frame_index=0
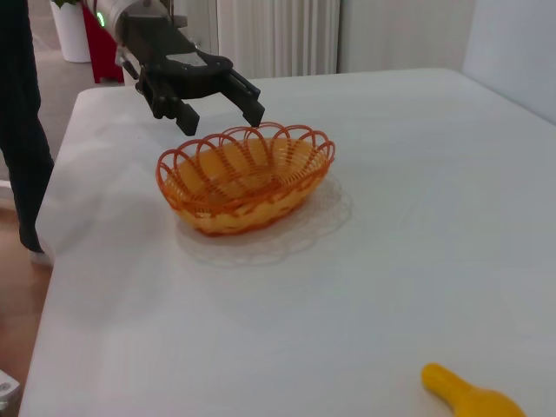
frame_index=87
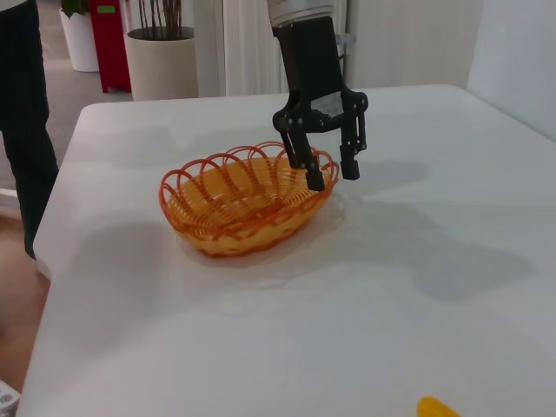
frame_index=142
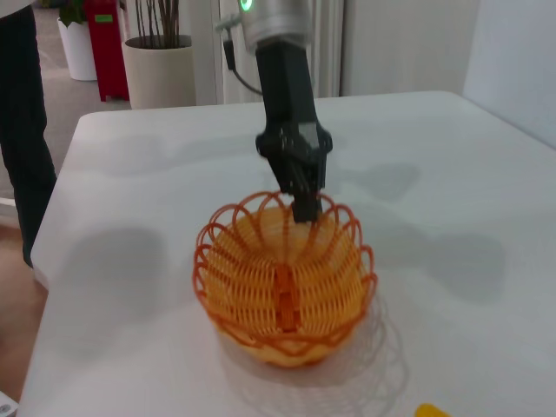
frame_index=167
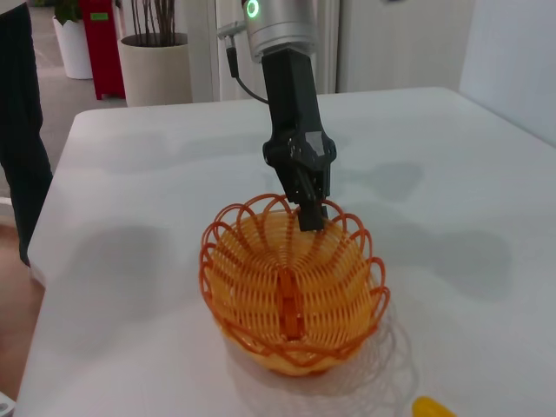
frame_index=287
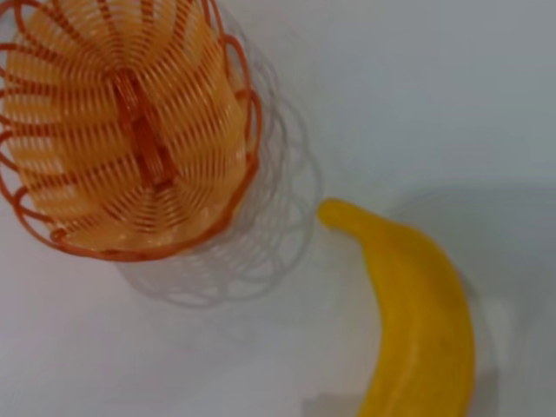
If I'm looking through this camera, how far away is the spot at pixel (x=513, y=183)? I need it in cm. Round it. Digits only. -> 25
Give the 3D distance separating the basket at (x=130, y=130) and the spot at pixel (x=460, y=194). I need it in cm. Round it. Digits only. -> 17
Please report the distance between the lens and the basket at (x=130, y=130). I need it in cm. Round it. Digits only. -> 28
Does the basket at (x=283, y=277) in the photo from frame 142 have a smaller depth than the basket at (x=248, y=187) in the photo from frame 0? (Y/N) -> Y.
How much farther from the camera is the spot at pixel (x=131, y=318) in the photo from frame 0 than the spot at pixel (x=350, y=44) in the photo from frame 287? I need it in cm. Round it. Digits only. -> 5
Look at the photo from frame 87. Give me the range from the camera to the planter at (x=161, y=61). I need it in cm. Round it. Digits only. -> 208
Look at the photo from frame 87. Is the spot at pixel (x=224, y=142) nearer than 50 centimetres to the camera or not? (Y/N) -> N.
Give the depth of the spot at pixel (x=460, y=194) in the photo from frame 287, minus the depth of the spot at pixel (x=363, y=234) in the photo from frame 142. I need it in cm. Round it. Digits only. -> -22
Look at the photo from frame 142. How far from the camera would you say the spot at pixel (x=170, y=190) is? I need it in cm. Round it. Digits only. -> 54
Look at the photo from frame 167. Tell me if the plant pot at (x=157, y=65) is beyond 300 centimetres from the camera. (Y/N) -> N.
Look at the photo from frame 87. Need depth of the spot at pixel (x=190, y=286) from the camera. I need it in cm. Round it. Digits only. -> 39
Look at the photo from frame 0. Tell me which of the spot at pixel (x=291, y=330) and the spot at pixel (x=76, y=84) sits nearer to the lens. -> spot at pixel (x=291, y=330)
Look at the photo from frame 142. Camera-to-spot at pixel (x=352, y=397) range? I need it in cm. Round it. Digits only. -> 30
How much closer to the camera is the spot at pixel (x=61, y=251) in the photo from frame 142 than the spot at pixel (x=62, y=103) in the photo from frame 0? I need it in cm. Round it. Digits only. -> 196
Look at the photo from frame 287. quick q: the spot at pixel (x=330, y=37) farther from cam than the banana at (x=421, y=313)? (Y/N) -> Y.
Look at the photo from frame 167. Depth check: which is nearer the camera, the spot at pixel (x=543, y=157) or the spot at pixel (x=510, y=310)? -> spot at pixel (x=510, y=310)
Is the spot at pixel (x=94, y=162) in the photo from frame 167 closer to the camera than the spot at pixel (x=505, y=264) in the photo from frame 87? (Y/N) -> N.
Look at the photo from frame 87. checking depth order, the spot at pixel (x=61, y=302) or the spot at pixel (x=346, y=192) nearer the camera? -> spot at pixel (x=61, y=302)
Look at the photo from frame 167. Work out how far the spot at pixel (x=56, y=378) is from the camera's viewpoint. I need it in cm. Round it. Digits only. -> 32
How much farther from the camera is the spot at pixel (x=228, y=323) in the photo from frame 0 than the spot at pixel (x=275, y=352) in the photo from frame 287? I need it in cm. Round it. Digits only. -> 10
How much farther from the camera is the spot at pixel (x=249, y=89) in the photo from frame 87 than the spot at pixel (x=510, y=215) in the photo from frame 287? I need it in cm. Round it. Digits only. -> 133
